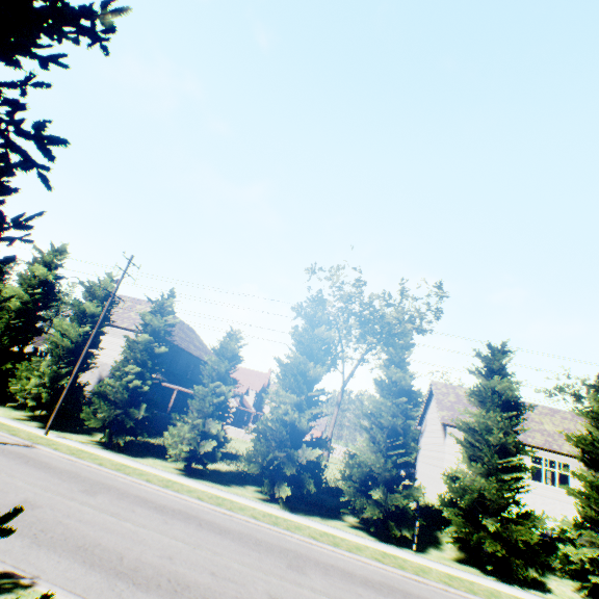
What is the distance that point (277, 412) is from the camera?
18.8 metres

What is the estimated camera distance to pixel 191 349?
121 ft

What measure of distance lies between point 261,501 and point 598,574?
16.1 meters

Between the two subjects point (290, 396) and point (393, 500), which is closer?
point (393, 500)

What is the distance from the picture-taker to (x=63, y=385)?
23544 millimetres

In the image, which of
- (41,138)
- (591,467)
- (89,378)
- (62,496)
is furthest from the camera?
(89,378)

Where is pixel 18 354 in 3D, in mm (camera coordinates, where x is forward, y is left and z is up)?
(25181, 21482, -4200)

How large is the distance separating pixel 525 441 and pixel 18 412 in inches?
1476

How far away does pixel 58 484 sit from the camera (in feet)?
40.3

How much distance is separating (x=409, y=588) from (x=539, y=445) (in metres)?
20.9

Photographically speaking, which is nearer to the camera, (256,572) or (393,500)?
(256,572)

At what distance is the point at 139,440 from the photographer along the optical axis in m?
21.8

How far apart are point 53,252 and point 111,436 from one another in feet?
52.7

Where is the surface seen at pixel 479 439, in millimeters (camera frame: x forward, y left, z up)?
(17846, -9600, -7478)

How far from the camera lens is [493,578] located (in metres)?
15.7

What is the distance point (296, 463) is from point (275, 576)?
800cm

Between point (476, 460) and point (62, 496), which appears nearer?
point (62, 496)

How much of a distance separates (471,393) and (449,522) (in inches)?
355

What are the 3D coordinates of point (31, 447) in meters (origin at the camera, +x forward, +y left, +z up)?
(16.05, 13.03, -7.22)

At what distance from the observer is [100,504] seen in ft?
37.5

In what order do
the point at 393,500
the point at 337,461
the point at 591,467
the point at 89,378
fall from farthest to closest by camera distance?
the point at 337,461, the point at 89,378, the point at 591,467, the point at 393,500

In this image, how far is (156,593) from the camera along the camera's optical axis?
744 cm

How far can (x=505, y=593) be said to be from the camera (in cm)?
1380
